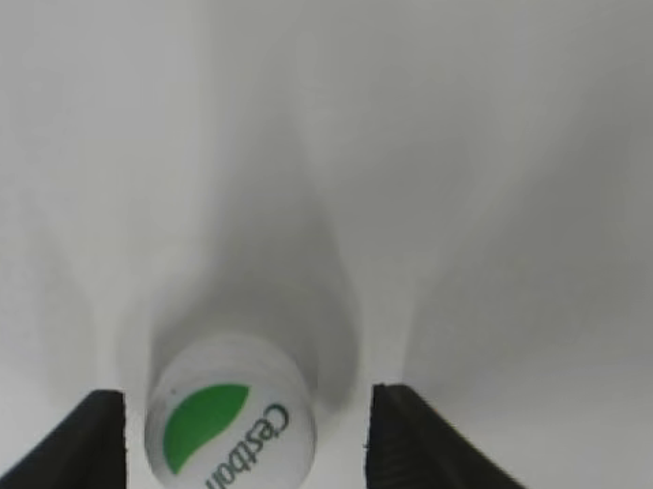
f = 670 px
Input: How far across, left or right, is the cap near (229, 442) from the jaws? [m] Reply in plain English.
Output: Best guess: 0.004m left.
